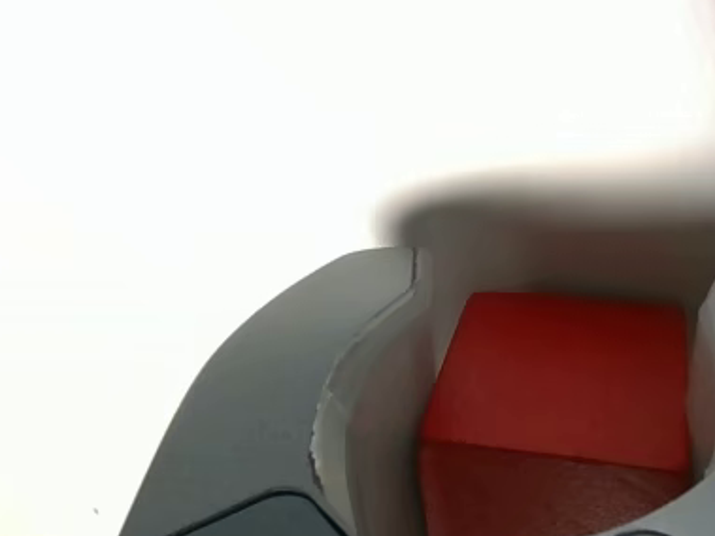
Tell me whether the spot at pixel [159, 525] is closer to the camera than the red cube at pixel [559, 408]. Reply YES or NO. YES
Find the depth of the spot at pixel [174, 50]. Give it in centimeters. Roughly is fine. 14 cm
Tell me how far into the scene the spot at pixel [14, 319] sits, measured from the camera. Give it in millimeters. 216 mm
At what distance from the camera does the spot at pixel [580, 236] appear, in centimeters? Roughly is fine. 13 cm
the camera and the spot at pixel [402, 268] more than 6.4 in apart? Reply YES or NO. NO
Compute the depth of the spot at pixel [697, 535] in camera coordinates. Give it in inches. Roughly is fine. 2 in
